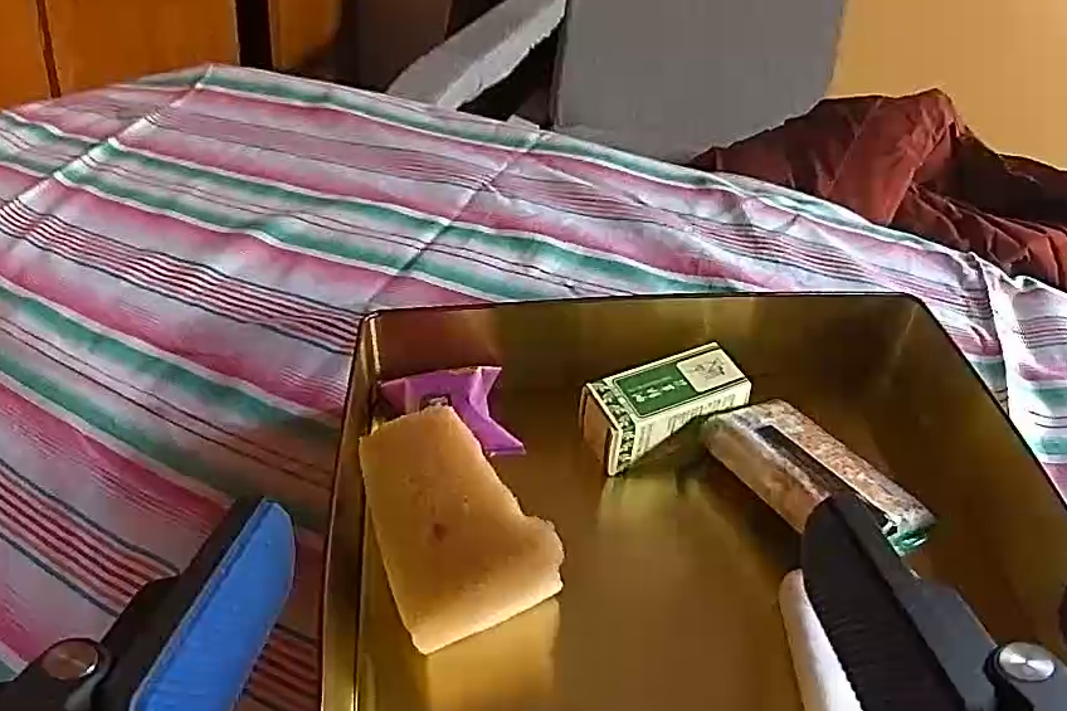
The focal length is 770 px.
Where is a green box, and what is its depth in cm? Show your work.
Pixel: (663, 403)
Opposite edges: (643, 365), (680, 432)
Size in pixels = √((680 - 643)² + (432 - 365)²) = 77 px
Physical size ≈ 3.4 cm
Depth = focal length × physical size / size in pixels = 770 × 3.4 / 77 = 34.0 cm
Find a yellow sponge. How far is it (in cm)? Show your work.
Pixel: (457, 536)
Opposite edges: (377, 552), (511, 492)
Size in pixels = √((511 - 377)² + (552 - 492)²) = 147 px
Physical size ≈ 5.0 cm
Depth = focal length × physical size / size in pixels = 770 × 5.0 / 147 = 26.2 cm
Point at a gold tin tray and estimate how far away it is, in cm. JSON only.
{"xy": [339, 617], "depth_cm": 22.5}
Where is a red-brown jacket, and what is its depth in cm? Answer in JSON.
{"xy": [1065, 217], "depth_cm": 57.1}
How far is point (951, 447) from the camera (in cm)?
32.2
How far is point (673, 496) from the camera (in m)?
0.321
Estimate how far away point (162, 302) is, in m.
0.410
